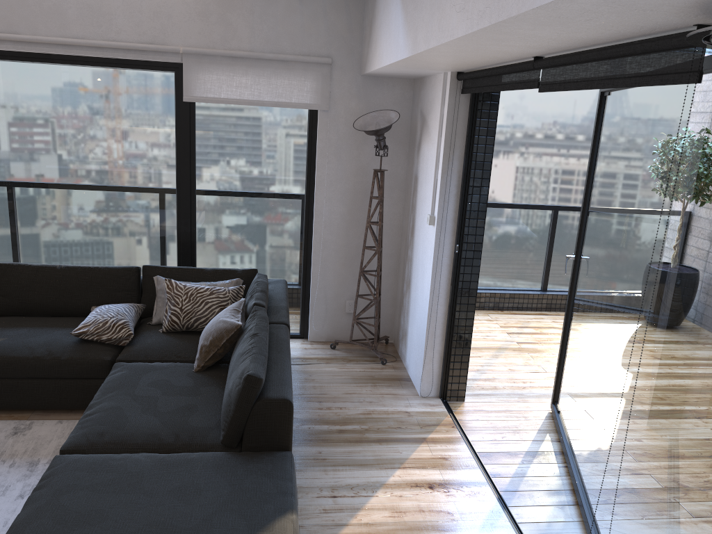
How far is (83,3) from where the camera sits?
4111 mm

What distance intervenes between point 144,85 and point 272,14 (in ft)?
3.39

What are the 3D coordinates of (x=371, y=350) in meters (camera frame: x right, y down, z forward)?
(0.12, 0.55, 4.63)

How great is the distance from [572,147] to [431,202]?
38.3m

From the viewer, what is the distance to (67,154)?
14.5 ft

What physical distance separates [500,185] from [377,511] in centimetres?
3967

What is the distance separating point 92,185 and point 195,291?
1325 millimetres

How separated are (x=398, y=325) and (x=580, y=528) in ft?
7.30

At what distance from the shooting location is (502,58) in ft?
8.70

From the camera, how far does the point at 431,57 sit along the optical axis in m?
2.79

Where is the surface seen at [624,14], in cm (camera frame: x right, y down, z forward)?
(63, -62, 145)

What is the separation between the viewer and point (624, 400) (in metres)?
2.55

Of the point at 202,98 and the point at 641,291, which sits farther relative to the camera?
the point at 202,98

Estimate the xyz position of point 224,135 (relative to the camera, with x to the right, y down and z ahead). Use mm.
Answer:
(-967, -1037, 4525)

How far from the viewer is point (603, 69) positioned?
2023 mm

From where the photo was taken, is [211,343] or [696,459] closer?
[696,459]

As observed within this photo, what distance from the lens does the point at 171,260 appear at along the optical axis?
4718 millimetres

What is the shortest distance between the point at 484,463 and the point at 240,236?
2.48 meters

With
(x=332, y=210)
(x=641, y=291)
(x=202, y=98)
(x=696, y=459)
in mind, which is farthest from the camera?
(x=332, y=210)

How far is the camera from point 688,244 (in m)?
2.03

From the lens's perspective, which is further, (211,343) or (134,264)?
(134,264)

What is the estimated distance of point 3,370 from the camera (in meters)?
3.45

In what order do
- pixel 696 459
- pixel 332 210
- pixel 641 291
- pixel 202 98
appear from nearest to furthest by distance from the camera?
pixel 696 459 → pixel 641 291 → pixel 202 98 → pixel 332 210
